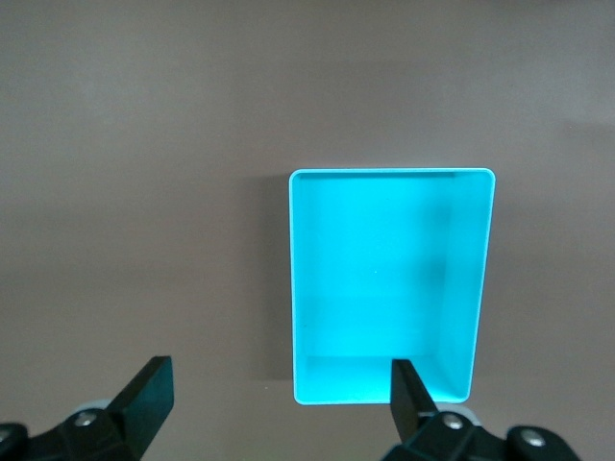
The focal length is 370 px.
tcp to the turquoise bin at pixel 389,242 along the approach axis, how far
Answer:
I'd say 0.390m.
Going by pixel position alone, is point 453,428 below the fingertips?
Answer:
Yes.
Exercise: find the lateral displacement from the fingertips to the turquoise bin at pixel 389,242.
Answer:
Approximately 0.133m to the right.
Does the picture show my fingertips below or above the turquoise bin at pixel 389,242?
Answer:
The fingertips appear below the turquoise bin at pixel 389,242 in the picture.
